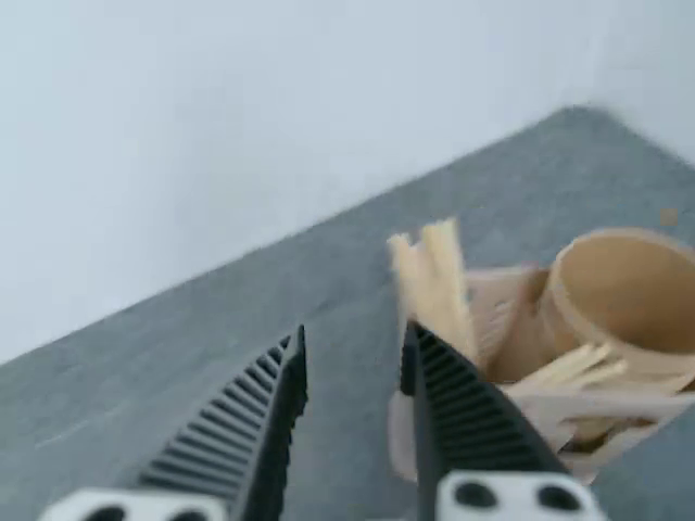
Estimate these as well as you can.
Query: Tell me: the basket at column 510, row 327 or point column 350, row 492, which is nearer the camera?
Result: The basket at column 510, row 327
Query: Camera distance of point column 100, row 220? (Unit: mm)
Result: 383 millimeters
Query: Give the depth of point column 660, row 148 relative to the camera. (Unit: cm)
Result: 60.0 centimeters
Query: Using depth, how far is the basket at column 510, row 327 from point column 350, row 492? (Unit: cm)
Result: 16.6 centimeters
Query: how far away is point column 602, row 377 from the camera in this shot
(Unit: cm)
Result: 20.7 centimeters
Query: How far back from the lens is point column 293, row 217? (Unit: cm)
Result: 50.0 centimeters
